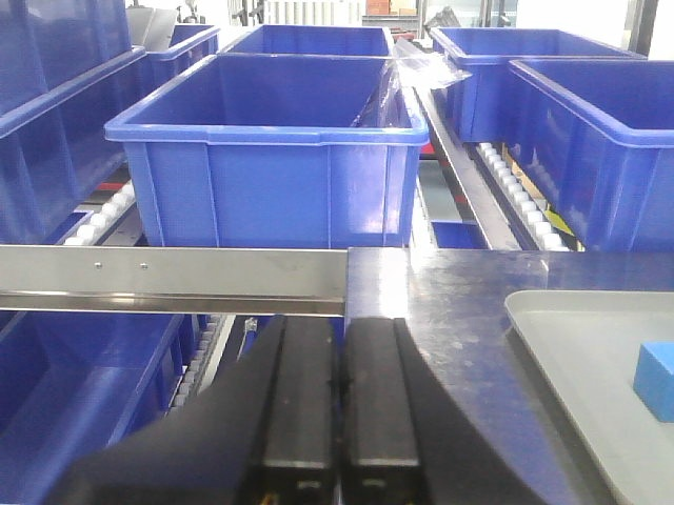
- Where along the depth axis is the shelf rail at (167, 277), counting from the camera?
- 0.621 metres.
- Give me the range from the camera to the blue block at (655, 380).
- 0.317 metres.
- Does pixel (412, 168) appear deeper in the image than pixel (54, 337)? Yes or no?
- No.
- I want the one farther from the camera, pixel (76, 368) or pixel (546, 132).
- Pixel (76, 368).
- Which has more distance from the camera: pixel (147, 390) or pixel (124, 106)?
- Pixel (147, 390).
